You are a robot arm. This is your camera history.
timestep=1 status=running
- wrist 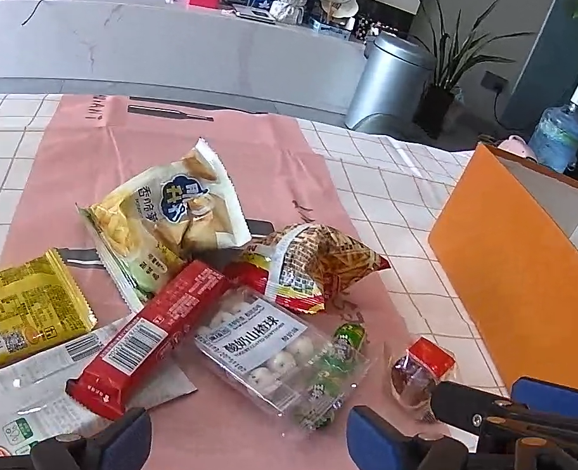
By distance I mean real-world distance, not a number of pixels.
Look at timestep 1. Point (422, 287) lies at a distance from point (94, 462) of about 35.0 centimetres.
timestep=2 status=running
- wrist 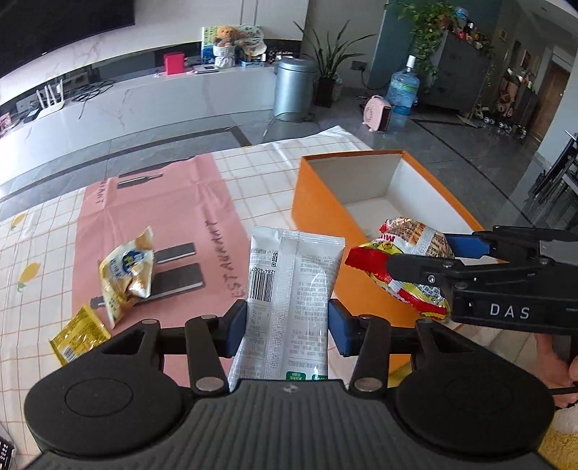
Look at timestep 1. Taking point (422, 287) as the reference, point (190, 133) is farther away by 9.0 centimetres.
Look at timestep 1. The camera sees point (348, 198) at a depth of 48.2 centimetres.
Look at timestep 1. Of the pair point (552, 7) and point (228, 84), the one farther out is point (552, 7).
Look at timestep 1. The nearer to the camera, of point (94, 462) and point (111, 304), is point (94, 462).
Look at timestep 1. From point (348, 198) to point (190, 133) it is 17.9 centimetres.
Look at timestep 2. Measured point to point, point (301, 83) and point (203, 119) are 66.6 centimetres apart.
